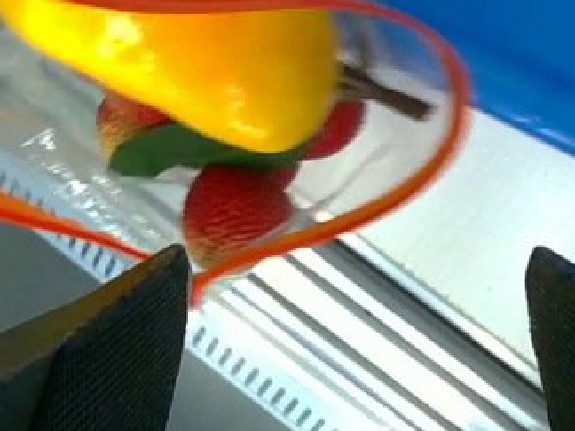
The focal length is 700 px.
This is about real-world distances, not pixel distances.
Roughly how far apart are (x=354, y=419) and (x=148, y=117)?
1.021ft

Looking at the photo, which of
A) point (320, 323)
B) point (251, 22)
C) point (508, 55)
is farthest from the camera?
point (320, 323)

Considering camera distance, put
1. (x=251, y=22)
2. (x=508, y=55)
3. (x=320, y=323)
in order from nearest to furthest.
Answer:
1. (x=251, y=22)
2. (x=508, y=55)
3. (x=320, y=323)

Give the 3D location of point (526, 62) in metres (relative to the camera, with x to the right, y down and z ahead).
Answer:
(0.082, -0.052, 0.229)

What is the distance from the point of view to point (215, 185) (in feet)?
0.77

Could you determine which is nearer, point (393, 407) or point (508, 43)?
point (508, 43)

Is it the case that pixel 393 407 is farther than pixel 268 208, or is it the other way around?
pixel 393 407

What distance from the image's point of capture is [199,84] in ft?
0.60

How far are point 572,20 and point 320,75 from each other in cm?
14.7

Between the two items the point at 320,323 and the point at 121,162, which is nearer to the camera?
the point at 121,162

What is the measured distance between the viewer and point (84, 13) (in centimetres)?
17.6

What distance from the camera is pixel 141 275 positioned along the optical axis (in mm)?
126

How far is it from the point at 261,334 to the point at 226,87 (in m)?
0.32

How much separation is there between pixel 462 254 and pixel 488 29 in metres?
0.18

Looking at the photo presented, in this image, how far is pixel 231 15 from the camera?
166mm

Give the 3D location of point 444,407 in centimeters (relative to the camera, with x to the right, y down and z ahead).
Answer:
(10.0, 12.2, 44.0)

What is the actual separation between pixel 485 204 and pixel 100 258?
272 mm

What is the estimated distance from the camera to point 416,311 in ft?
1.37

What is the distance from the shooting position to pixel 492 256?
383 millimetres

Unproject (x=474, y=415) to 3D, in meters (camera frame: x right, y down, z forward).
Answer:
(0.118, 0.126, 0.432)

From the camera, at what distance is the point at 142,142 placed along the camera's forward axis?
237mm

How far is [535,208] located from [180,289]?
26.8 centimetres

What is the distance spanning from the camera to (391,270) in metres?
0.41
